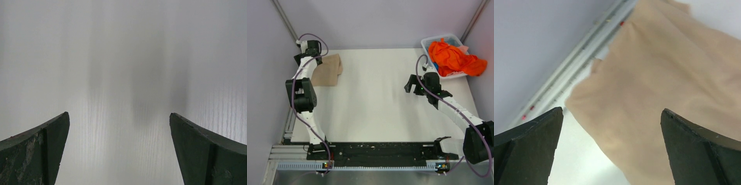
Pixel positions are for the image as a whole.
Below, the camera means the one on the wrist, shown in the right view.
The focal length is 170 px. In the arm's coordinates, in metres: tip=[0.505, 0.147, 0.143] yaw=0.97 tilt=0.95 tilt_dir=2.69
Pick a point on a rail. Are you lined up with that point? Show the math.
Rail: pixel (570, 81)
Going straight down, the gripper lands at: (626, 108)
Gap right in the image ≈ -0.103 m
Gap up in the image ≈ 0.047 m
Image right, in the arm's axes = (cos(yaw), sin(yaw)) = (cos(0.97), sin(0.97)) = (0.565, 0.825)
Image up, in the arm's axes = (-sin(yaw), cos(yaw)) = (-0.825, 0.565)
Move = gap right × image right + gap up × image up = -0.103 × (0.565, 0.825) + 0.047 × (-0.825, 0.565) = (-0.097, -0.058) m
New position = tip + move = (0.505, 0.147) + (-0.097, -0.058) = (0.408, 0.089) m
Length of the move = √((-0.097)² + (-0.058)²) = 0.113 m
Lined up (within 0.02 m)? 0.113 ≥ 0.02, so no
